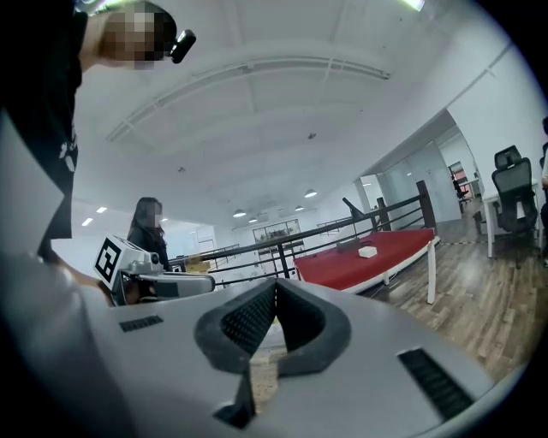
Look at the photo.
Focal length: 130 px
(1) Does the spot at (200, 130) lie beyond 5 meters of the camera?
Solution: No
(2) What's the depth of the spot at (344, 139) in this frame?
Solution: 3.75 meters
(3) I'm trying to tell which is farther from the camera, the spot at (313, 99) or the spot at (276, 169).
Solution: The spot at (276, 169)
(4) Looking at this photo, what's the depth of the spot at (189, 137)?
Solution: 2.51 meters
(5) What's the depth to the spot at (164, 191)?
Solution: 3.88 meters
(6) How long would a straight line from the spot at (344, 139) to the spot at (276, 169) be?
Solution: 2.84 meters
